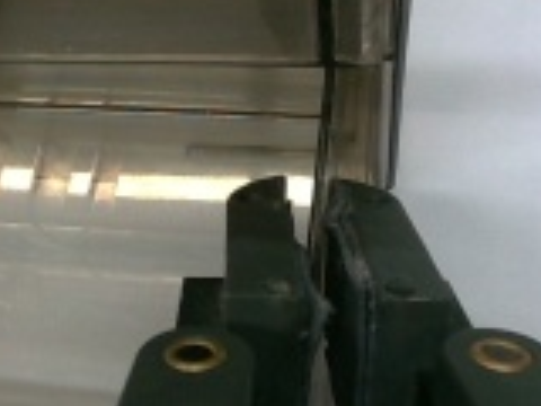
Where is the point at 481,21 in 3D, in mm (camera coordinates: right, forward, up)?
(40, 142, 35)

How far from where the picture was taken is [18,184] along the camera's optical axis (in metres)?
0.139

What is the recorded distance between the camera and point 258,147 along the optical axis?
128 mm

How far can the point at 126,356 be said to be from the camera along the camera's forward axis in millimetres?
124

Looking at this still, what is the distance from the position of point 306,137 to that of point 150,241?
0.110 ft

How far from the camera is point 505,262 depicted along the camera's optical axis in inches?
4.85

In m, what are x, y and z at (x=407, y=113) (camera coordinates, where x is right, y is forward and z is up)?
(0.025, 0.136, 0.017)

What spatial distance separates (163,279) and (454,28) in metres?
0.073

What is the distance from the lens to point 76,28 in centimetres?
8.4

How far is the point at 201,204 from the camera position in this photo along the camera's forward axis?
0.416 ft

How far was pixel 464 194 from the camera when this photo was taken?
129 millimetres

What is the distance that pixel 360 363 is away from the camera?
0.072 metres

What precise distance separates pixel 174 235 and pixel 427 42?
2.40 inches

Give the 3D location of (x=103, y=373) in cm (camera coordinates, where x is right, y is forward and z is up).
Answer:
(-2.8, 12.3, -2.9)

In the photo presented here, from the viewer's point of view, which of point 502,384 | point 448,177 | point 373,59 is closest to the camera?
point 502,384

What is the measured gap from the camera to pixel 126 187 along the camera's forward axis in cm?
13.6

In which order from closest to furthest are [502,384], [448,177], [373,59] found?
[502,384]
[373,59]
[448,177]

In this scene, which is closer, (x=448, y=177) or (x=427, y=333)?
(x=427, y=333)
